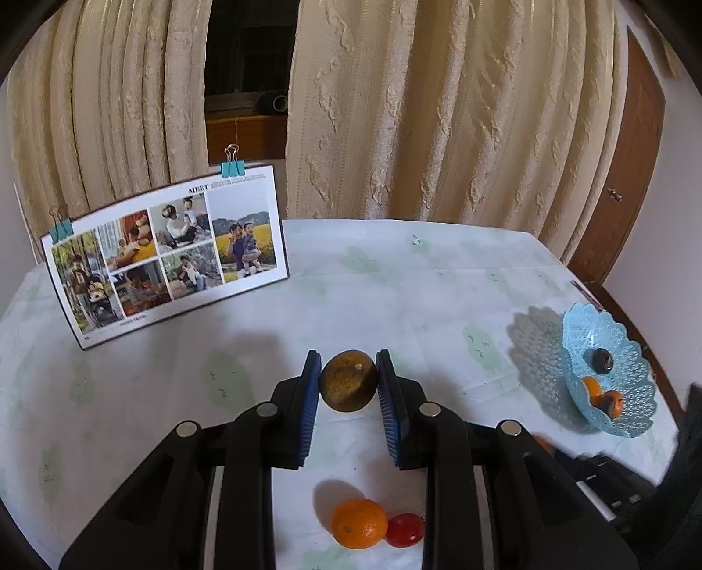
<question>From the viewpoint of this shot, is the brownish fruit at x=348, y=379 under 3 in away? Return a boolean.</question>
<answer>false</answer>
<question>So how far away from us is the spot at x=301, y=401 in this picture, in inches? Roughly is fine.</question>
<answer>Its depth is about 3 in.</answer>
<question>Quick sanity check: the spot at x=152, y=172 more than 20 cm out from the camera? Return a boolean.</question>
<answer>true</answer>
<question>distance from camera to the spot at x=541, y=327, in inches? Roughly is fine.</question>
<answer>Somewhere near 12 in.</answer>
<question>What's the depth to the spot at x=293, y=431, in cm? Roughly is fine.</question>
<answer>It's roughly 7 cm from the lens.</answer>
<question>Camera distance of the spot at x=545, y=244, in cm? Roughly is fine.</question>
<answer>It's 85 cm away.</answer>
